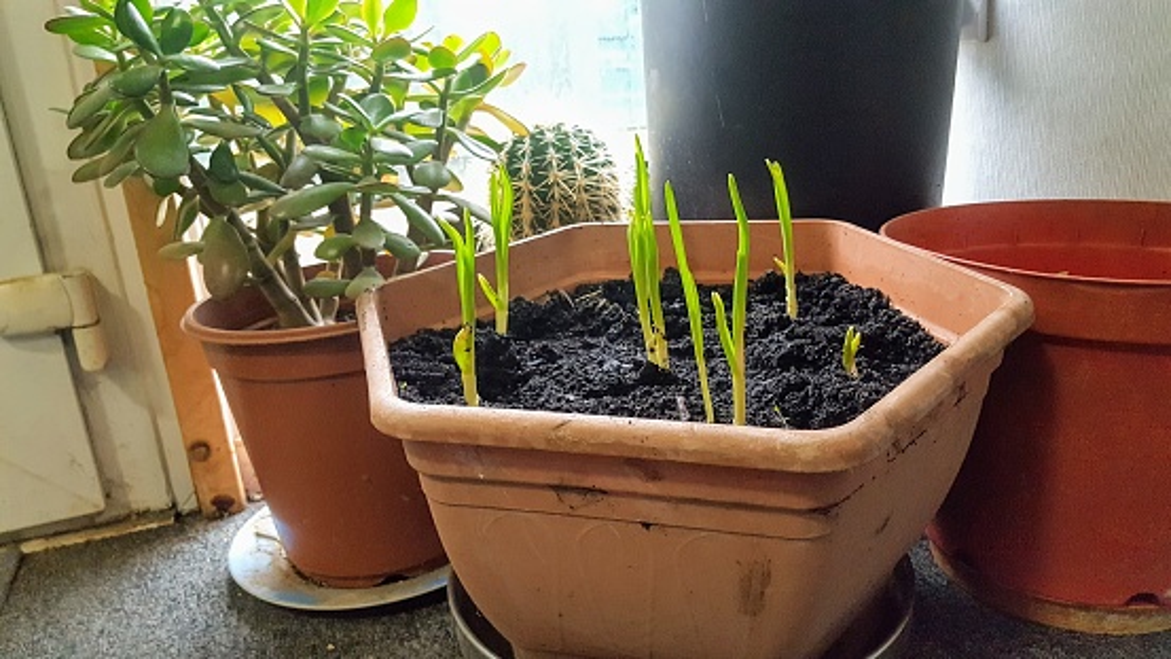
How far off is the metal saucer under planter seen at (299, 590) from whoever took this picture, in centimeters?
76.1
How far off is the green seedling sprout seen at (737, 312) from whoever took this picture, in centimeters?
53.9
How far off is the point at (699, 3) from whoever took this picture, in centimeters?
77.1
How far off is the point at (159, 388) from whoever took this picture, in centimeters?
85.8
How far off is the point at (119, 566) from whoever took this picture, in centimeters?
82.4
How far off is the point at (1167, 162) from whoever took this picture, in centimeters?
77.1
